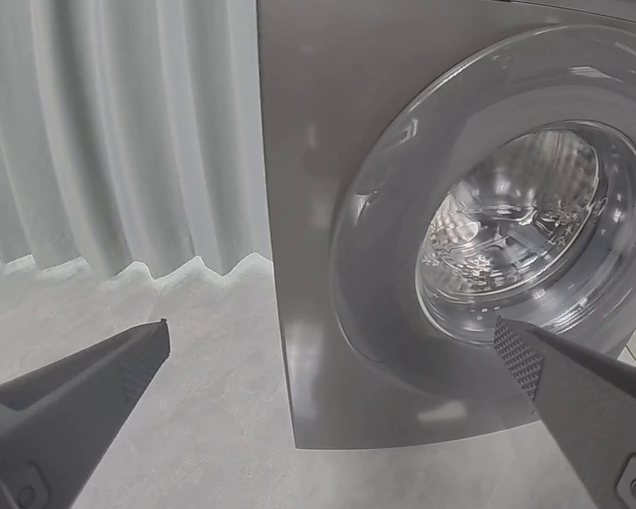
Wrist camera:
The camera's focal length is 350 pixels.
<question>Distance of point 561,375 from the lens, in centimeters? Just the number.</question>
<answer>7.6</answer>
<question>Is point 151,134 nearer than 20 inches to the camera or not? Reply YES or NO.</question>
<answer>NO</answer>
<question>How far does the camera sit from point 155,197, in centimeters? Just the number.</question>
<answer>90.0</answer>
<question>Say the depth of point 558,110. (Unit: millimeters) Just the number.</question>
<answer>257</answer>
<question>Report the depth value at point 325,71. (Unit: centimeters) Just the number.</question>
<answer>25.4</answer>
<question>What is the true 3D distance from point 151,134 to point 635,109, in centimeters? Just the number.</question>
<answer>95.3</answer>
